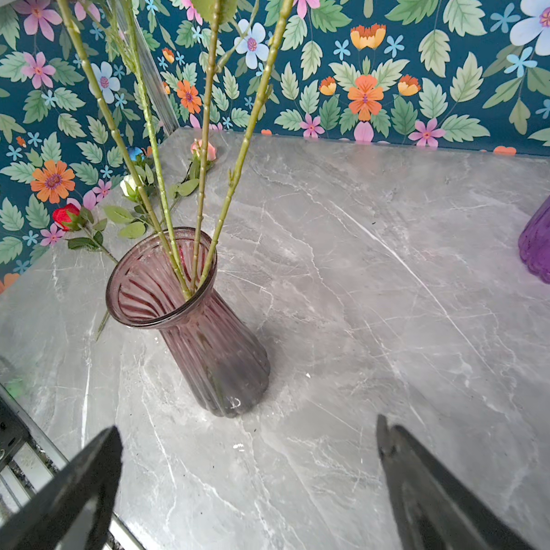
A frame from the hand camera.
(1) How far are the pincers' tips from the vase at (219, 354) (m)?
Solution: 0.211
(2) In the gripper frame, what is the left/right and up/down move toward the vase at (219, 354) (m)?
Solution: 0.026 left and 0.118 down
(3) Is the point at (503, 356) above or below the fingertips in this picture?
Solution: above
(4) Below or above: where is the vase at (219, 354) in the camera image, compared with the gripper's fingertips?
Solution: above
